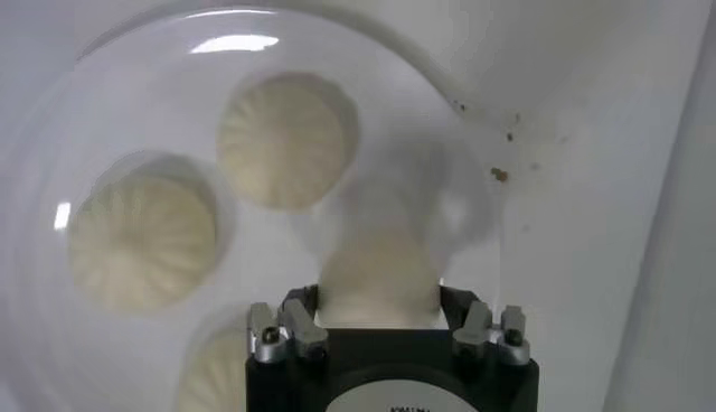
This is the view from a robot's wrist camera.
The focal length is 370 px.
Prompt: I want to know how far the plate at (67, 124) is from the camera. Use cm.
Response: Maybe 21.0 cm.

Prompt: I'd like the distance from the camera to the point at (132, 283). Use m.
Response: It's roughly 0.198 m from the lens.

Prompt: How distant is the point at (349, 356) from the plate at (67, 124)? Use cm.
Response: Around 21.0 cm, point to point.

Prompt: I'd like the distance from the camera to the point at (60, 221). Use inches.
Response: Estimated at 8.7 in.

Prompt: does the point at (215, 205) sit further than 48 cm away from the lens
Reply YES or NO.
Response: NO

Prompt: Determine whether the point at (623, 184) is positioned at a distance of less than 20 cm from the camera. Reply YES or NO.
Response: NO

